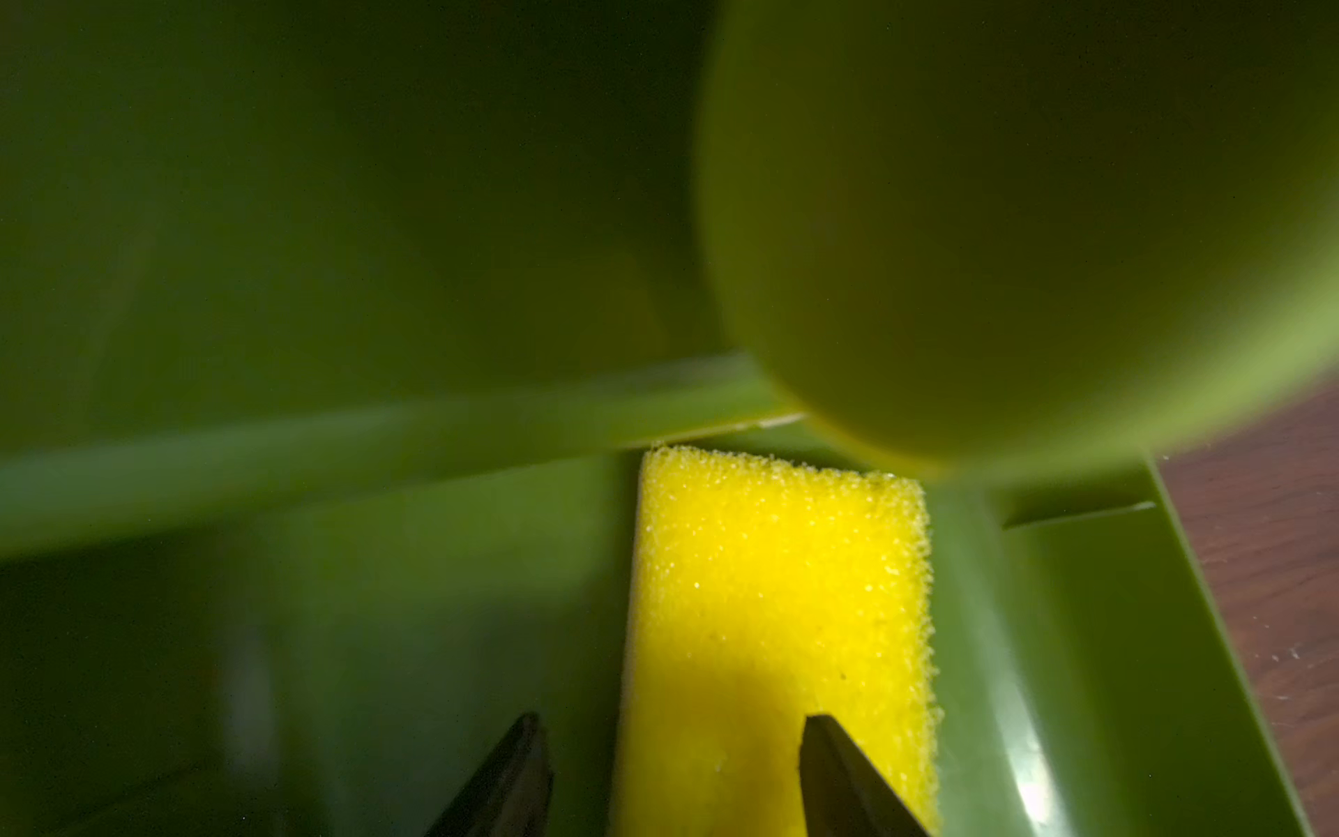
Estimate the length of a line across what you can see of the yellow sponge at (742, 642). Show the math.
Actual size: about 6.7 cm
Opposite edges: (628, 642), (927, 642)
Size in the image = 927 - 628 = 299 px
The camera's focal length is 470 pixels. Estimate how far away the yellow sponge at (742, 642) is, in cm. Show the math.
Distance = focal length * actual size / size in the image = 470 * 6.7 / 299 = 10.5 cm
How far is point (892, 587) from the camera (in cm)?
10.5
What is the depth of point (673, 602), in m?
0.098
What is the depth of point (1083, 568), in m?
0.117
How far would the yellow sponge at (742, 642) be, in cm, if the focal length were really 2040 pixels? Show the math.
Distance = focal length * actual size / size in the image = 2040 * 6.7 / 299 = 45.7 cm
